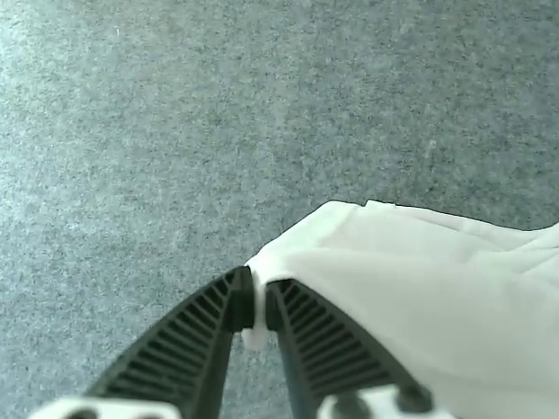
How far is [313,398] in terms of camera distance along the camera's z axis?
0.264ft

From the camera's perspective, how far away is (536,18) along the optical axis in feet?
1.132

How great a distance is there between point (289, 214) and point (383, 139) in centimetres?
9.5

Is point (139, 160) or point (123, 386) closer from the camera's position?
point (123, 386)

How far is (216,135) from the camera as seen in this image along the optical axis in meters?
0.331

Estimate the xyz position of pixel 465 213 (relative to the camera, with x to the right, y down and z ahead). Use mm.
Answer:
(135, 3, 296)

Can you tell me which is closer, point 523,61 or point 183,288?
point 183,288

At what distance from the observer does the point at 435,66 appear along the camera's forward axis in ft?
1.104

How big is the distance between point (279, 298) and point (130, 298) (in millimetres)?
213

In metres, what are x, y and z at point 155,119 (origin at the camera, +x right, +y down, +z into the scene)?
(-0.104, -0.076, 0.341)

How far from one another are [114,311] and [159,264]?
0.146 ft

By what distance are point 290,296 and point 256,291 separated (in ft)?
0.044

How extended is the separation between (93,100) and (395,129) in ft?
0.843

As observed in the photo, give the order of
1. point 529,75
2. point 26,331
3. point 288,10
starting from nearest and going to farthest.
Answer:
point 26,331
point 529,75
point 288,10

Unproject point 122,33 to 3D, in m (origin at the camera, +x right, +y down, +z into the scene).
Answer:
(-0.144, -0.161, 0.374)

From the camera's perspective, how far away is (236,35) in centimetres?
36.3

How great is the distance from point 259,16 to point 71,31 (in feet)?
0.579

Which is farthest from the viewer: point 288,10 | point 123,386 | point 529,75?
point 288,10

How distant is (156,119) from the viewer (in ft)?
1.118

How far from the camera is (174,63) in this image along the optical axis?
358 mm

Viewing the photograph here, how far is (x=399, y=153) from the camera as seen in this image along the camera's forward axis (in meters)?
0.314

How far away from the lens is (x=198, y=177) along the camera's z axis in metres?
0.320
